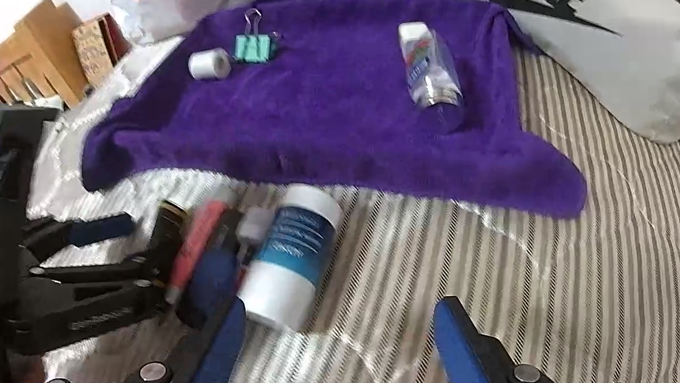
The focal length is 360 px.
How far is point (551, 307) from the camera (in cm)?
16.4
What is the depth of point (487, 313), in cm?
17.1
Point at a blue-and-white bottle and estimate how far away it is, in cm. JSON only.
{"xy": [292, 257], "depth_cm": 17.5}
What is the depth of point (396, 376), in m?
0.163
